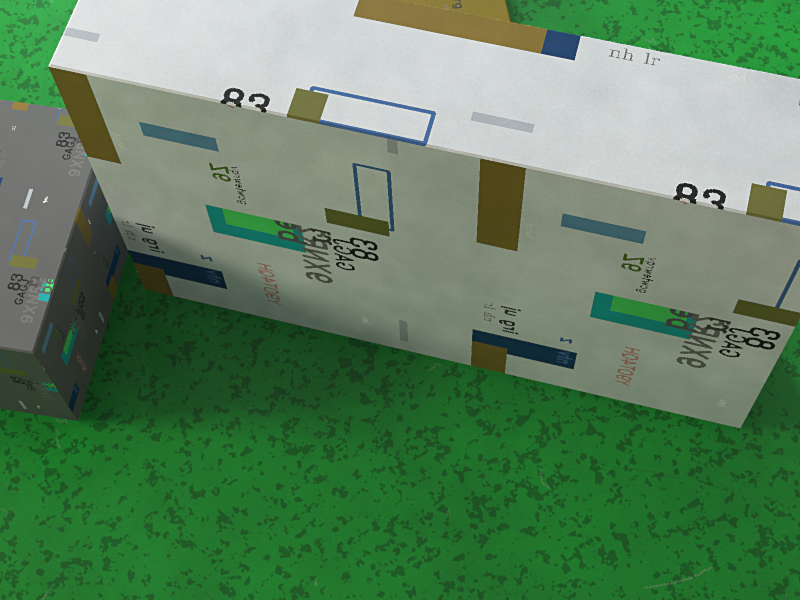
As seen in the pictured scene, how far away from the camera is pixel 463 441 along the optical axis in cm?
64.1

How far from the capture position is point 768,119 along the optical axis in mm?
494

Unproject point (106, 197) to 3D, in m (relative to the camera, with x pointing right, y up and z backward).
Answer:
(-0.127, 0.044, -0.599)

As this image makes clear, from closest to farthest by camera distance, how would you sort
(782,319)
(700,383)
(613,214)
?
(613,214)
(782,319)
(700,383)

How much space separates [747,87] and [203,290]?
0.923 feet

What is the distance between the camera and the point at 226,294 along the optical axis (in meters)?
0.659

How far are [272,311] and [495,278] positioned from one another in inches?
5.38

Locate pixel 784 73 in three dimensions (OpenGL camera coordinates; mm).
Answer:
(201, 118, -726)

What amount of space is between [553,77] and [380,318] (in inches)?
6.78

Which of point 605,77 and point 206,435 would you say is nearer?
point 605,77

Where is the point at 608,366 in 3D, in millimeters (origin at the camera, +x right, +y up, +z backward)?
(93, -30, -618)

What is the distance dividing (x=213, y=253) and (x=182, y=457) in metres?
0.097

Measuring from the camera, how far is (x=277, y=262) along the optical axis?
2.008ft

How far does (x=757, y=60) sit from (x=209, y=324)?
0.317 meters

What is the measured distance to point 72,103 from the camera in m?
0.533

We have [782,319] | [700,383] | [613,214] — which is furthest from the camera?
[700,383]

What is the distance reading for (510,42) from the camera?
20.13 inches

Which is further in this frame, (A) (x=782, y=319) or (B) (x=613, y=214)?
(A) (x=782, y=319)

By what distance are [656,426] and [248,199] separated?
0.720 feet

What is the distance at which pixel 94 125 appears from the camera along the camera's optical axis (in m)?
0.544

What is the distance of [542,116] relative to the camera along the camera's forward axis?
0.497 m

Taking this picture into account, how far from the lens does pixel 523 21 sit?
2.444 feet

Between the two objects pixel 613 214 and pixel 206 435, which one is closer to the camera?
pixel 613 214
